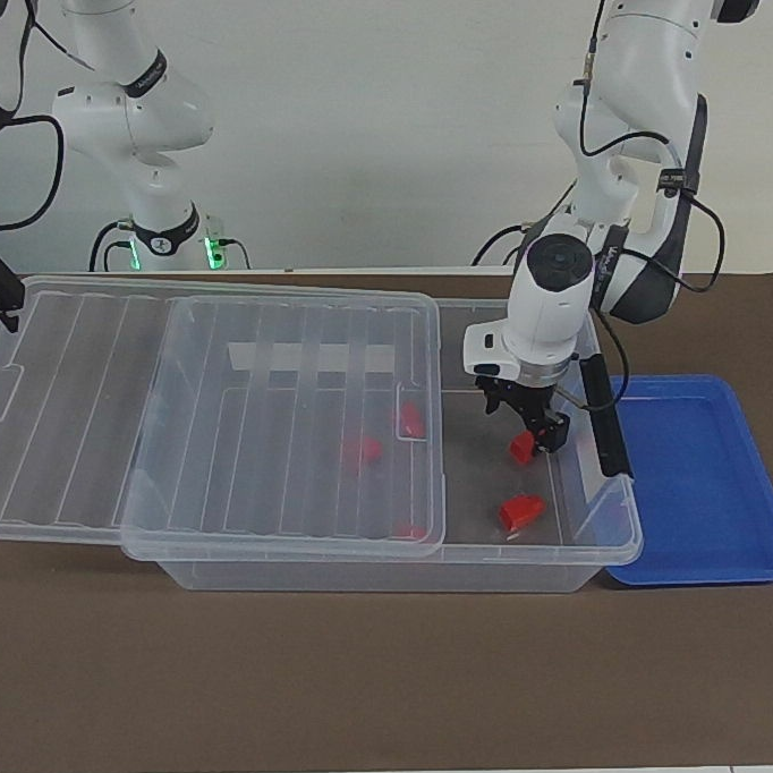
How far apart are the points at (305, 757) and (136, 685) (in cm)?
22.2
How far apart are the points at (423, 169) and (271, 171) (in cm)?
39.1
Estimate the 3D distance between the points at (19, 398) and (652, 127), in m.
0.809
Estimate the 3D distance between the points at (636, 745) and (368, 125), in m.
1.435
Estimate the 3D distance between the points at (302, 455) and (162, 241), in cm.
65.4
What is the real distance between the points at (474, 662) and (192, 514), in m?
0.389
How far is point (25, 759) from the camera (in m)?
0.784
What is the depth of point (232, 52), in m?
1.540
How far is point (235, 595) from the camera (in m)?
0.900
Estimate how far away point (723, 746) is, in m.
0.802
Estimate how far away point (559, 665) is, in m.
0.859
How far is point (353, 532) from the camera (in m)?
0.764
